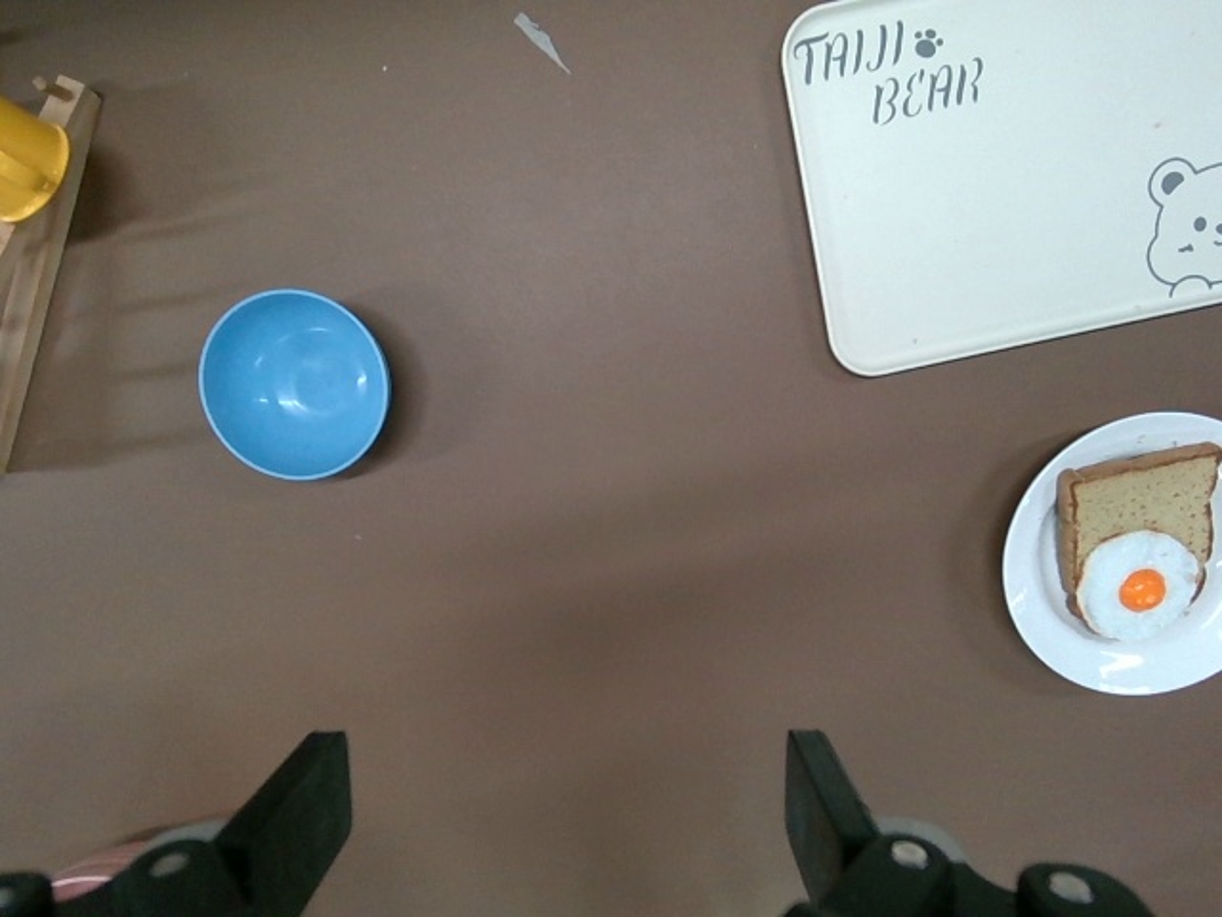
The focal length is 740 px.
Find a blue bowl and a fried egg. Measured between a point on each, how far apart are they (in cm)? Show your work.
Blue bowl: pixel (294, 377), depth ≈ 55.8 cm
Fried egg: pixel (1138, 583), depth ≈ 55.6 cm
Difference across the image ≈ 65.9 cm
Depth difference = 55.8 − 55.6 = 0.2 cm
Straight-line distance = √(difference across the image² + depth difference²) = √(65.9² + 0.2²) = 65.9 cm
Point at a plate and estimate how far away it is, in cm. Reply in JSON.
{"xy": [1180, 658], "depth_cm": 58.4}
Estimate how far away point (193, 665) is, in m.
0.609
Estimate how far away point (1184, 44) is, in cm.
52.5
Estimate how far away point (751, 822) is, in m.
0.625
